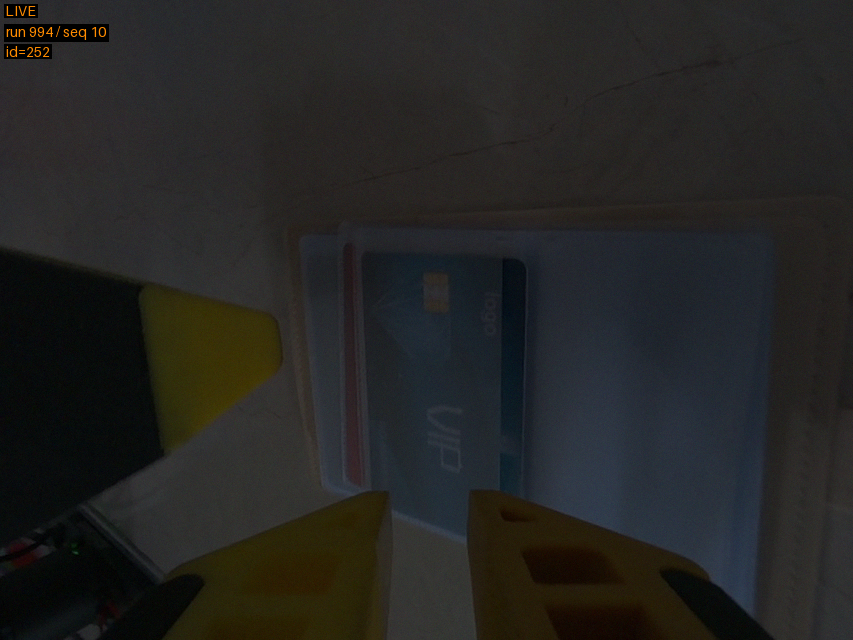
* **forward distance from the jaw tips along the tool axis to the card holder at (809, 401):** 2.1 cm
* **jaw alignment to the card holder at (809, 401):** right: 7.8 cm, then up: 1.1 cm
